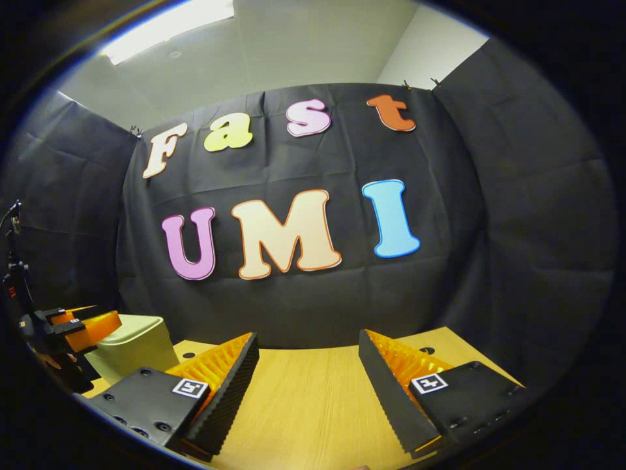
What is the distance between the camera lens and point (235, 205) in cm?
75.7

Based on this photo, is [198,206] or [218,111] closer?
[198,206]

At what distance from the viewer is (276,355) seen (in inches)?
25.12

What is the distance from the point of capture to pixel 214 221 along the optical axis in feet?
2.475

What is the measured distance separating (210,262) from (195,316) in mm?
293

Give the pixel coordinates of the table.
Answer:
[308,405]

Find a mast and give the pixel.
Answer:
(14,261)

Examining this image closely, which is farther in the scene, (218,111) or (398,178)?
(218,111)

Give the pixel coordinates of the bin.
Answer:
(135, 343)

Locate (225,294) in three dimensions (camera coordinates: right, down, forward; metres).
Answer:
(-0.338, 0.260, 0.716)

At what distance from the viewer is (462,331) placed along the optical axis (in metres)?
0.626

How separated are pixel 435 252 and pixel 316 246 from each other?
0.445m

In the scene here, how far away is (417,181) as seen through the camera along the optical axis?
0.721 m

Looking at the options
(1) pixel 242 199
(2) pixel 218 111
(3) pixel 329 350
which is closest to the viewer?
(3) pixel 329 350

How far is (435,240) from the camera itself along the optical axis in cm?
67.6

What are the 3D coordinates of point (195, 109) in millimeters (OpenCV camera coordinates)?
(-711, -889, 894)

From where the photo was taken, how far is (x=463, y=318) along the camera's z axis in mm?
632

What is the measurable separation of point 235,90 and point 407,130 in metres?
1.452

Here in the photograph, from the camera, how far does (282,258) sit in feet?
2.338

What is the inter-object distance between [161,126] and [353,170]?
125.7 cm
